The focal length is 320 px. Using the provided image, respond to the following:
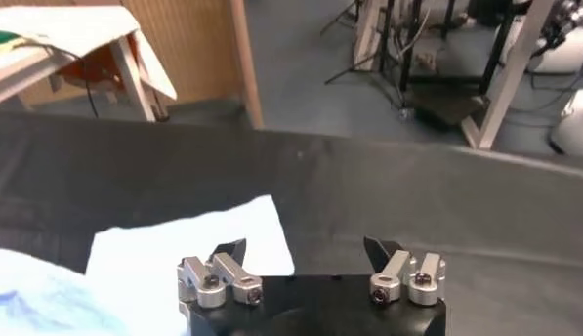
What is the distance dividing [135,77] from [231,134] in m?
0.802

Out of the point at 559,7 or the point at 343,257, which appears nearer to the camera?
the point at 343,257

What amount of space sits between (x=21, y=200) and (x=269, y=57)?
247.3cm

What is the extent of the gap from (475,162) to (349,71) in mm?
1952

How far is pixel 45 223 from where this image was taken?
1.020 feet

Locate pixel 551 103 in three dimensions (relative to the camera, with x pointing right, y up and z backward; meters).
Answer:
(1.544, 0.386, -1.891)

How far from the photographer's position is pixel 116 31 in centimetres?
89.7

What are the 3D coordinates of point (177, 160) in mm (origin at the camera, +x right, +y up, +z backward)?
(-132, 9, -371)

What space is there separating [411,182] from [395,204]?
1.47 inches

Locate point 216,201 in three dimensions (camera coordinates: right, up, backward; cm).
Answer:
(-7.5, -3.3, -32.0)

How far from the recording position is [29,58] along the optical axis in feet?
2.259

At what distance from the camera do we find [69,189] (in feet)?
1.135

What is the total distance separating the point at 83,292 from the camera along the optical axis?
9.77 inches

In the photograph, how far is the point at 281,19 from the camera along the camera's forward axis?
131.32 inches

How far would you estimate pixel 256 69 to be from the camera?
2.453m

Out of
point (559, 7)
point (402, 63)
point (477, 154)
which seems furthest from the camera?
point (402, 63)

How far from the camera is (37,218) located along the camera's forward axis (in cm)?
31.7

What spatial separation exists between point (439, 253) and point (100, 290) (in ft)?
0.900

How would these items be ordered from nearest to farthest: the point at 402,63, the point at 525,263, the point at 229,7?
1. the point at 525,263
2. the point at 229,7
3. the point at 402,63

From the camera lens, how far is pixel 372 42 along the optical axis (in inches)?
85.89

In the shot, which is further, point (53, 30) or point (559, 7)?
point (559, 7)

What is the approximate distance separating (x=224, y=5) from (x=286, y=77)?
2.564 ft

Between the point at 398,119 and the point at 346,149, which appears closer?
the point at 346,149
